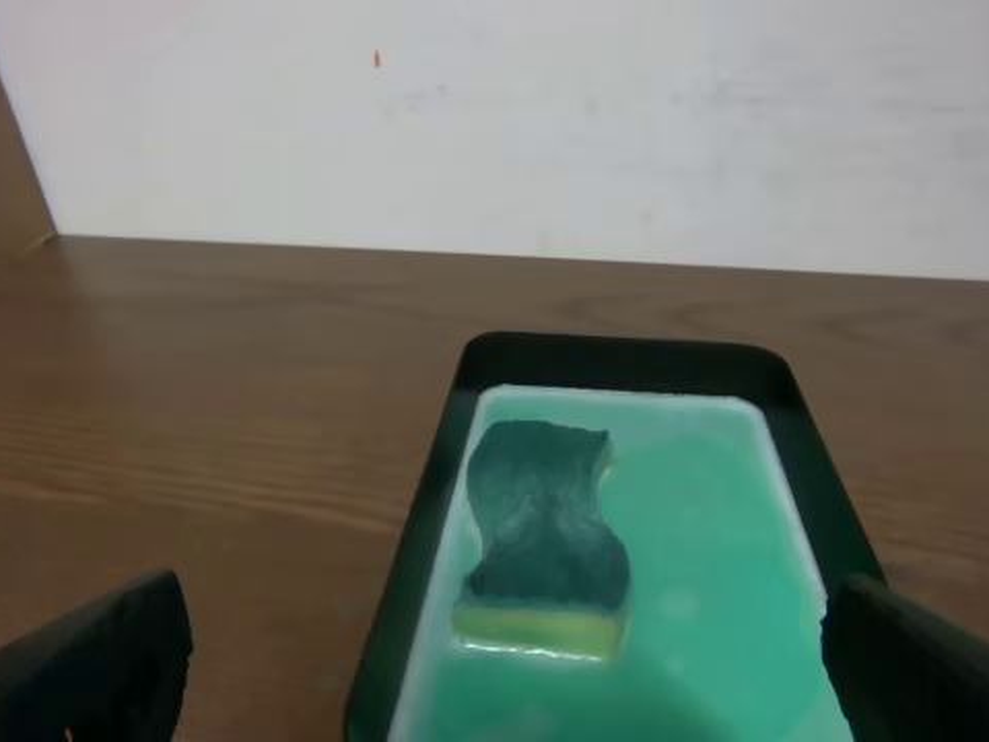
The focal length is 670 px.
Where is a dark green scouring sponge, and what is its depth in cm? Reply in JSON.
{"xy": [547, 588], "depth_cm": 29.0}
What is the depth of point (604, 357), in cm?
40.5
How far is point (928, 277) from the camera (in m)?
0.57
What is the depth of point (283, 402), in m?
0.42
